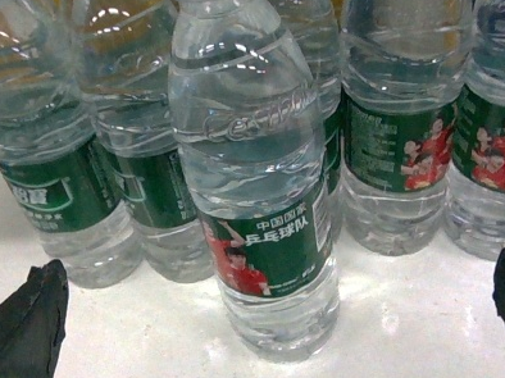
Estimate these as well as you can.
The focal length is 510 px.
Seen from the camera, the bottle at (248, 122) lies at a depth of 19 cm.
